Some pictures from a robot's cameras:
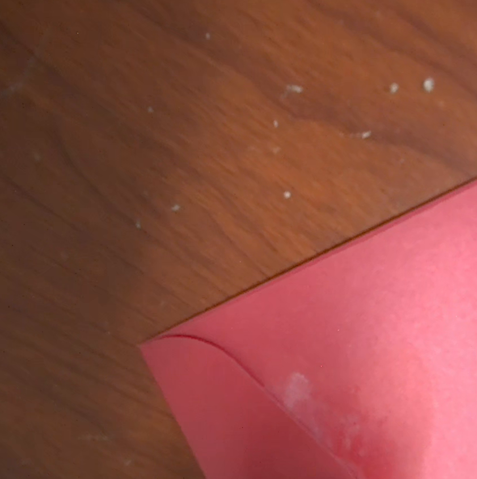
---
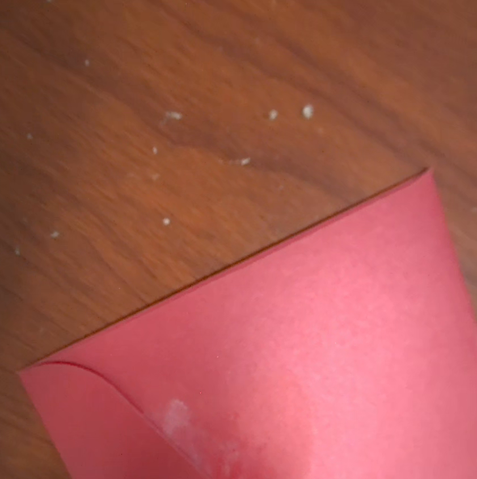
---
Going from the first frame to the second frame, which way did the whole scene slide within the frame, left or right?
left
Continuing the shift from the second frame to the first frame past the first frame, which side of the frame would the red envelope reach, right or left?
right
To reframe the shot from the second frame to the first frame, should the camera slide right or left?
left
